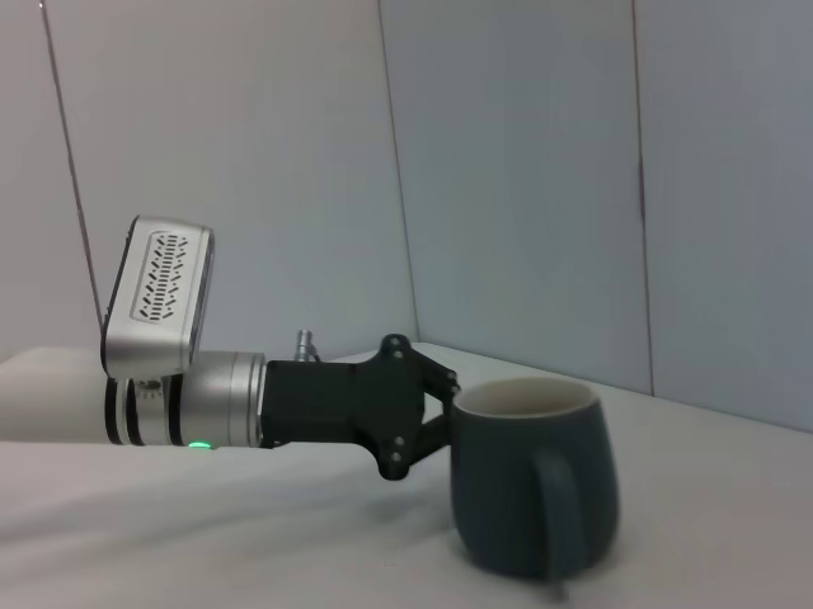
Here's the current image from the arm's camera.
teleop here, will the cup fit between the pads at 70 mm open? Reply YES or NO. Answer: NO.
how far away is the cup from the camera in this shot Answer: Roughly 387 mm.
